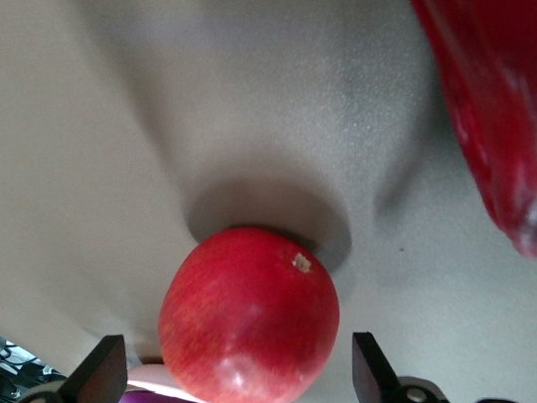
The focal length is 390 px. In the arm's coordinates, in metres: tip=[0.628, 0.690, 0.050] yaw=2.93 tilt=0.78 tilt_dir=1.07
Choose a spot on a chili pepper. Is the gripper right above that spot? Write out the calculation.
Chili pepper: pixel (499, 20)
Going straight down, the gripper lands at: (240, 339)
Error right in the picture ≈ 0.050 m
Error up in the picture ≈ 0.133 m
Picture right, in the arm's axes = (cos(yaw), sin(yaw)) = (cos(2.93), sin(2.93)) = (-0.978, 0.210)
Picture up, in the arm's axes = (-sin(yaw), cos(yaw)) = (-0.210, -0.978)
Move = error right × picture right + error up × picture up = 0.050 × (-0.978, 0.210) + 0.133 × (-0.210, -0.978) = (-0.077, -0.120) m
New position = tip + move = (0.628, 0.690) + (-0.077, -0.120) = (0.551, 0.570) m
Distance to move = √((-0.077)² + (-0.120)²) = 0.143 m
Lined up (within 0.02 m)? 0.143 ≥ 0.02, so no
